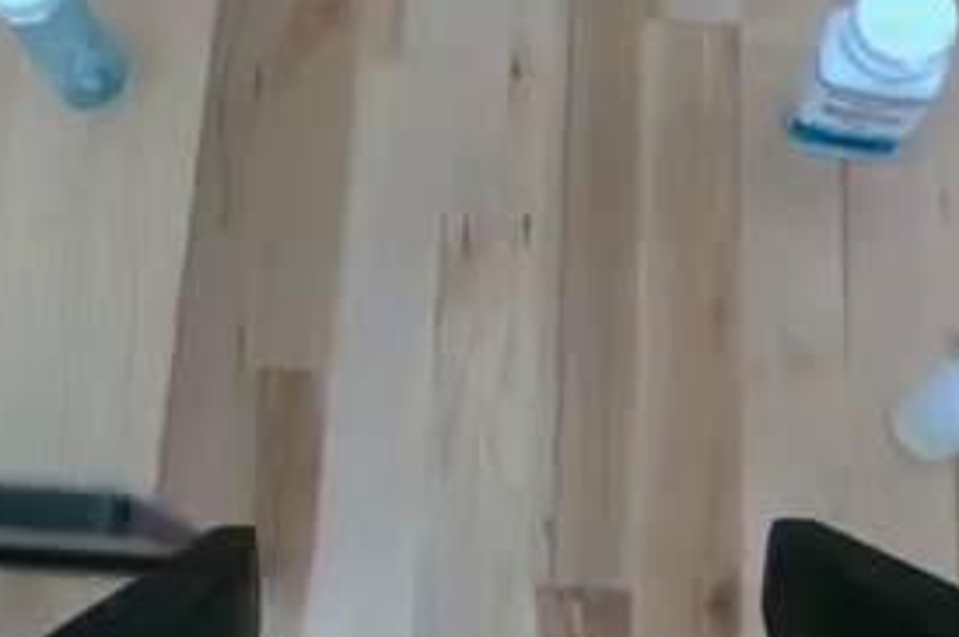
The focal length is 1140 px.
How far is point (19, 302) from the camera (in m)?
0.347
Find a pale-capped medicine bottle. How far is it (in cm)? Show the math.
Position in the image: (873, 85)
Opposite edges: (820, 45), (941, 91)
Span in the image = √((941 - 820)² + (91 - 45)²) = 129 px
Actual span ≈ 5.0 cm
Distance from the camera = focal length × actual span / span in the image = 1140 × 5.0 / 129 = 44.2 cm
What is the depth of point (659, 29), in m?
0.525
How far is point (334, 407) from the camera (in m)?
0.486
